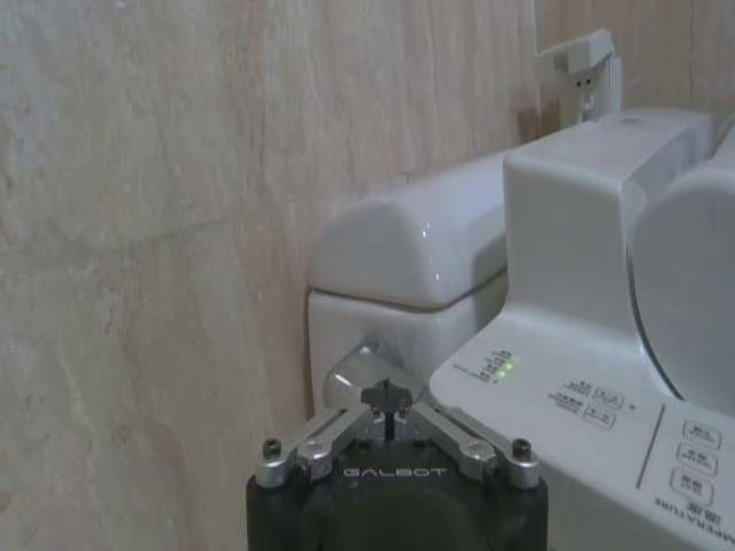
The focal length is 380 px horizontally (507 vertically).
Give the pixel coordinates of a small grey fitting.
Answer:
(357, 374)

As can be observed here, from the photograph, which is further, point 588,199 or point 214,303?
point 214,303

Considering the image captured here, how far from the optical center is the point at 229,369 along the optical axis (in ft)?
1.082

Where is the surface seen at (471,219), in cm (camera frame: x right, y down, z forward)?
(7.7, -3.5, 28.5)

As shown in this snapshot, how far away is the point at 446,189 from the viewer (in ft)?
0.970

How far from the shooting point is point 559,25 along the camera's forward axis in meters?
0.743

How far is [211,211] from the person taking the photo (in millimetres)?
322

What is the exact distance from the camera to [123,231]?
27.9cm

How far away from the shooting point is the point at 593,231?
20.4 centimetres

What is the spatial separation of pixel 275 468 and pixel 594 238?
0.186m

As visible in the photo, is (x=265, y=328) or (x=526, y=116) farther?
(x=526, y=116)

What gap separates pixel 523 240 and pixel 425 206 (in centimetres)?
7.4

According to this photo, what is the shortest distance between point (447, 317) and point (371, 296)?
0.066 m

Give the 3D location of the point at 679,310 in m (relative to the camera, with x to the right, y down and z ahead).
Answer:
(0.155, 0.011, 0.186)

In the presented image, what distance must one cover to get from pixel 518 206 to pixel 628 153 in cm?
7.8

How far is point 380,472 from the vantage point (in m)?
0.134

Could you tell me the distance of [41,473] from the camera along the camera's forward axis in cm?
24.8

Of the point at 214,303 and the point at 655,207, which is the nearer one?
the point at 655,207
